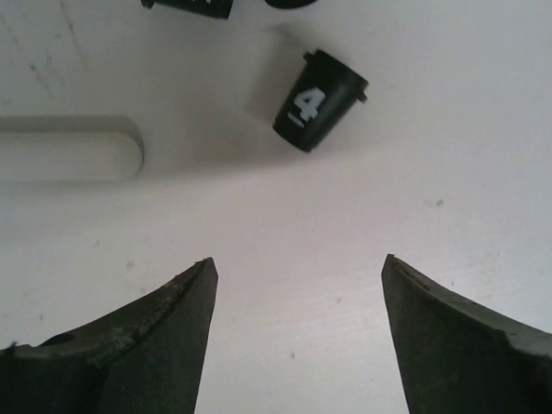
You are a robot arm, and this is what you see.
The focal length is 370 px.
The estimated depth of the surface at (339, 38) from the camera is 19 centimeters.
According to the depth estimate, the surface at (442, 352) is 8 centimeters from the camera.
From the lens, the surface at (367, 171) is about 20 centimeters away.
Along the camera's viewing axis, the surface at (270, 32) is 18 centimeters out.
